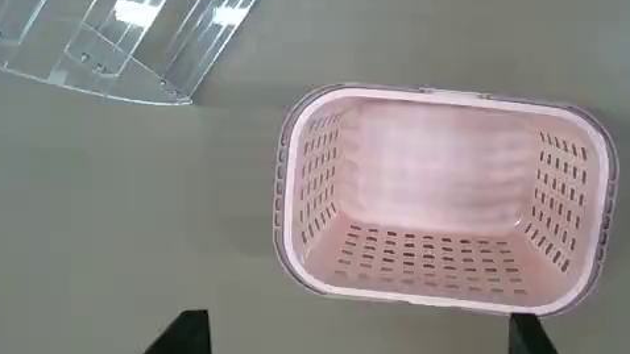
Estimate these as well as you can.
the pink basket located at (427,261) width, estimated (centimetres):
19.9
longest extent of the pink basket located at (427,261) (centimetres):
30.1
